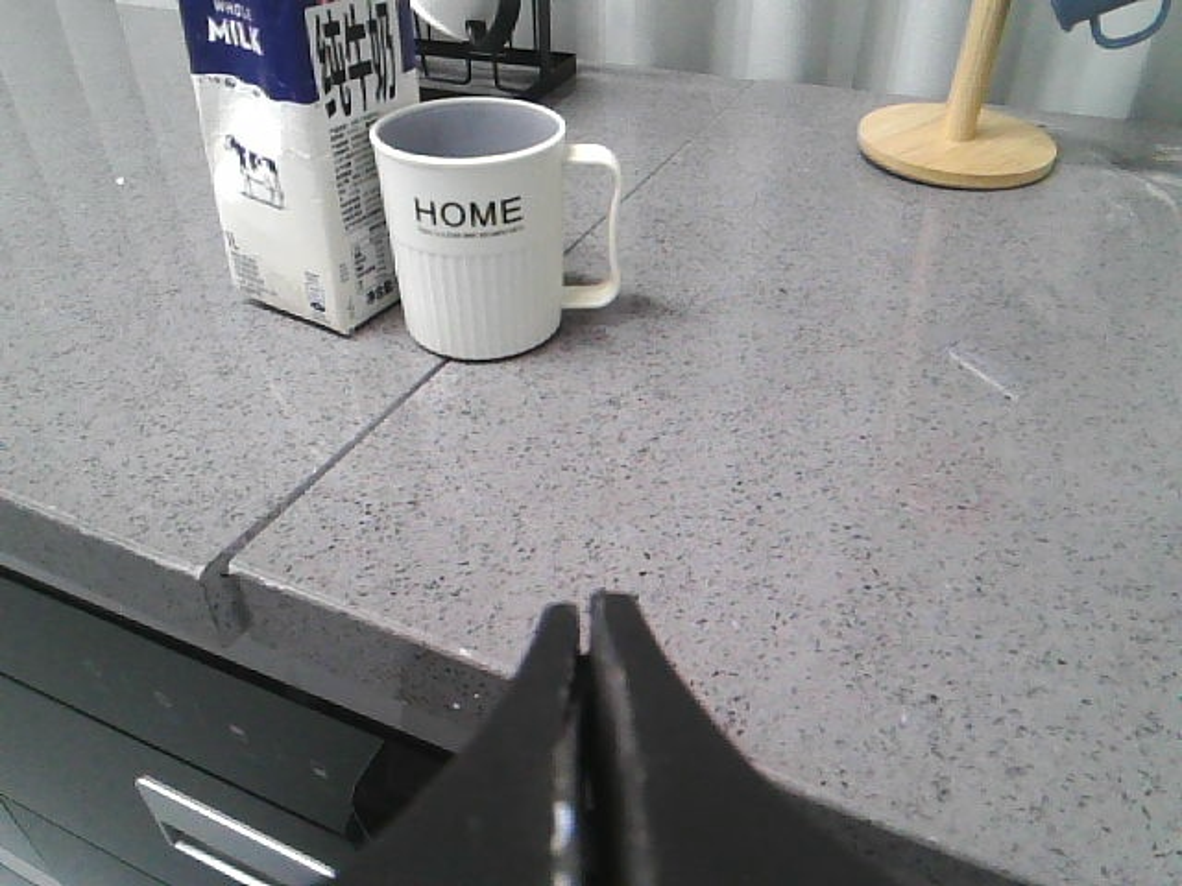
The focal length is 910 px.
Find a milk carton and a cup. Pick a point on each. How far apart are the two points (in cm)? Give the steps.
Milk carton: pixel (292, 74), depth ≈ 36.0 cm
Cup: pixel (470, 167), depth ≈ 35.7 cm
Offset in the image plane ≈ 7.9 cm
Depth offset = 36.0 - 35.7 = 0.3 cm
Distance = sqrt(offset in the image plane^2 + depth offset^2) = sqrt(7.9^2 + 0.3^2) = 7.9 cm
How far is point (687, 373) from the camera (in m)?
0.41
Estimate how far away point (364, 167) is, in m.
0.40
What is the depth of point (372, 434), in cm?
37.4
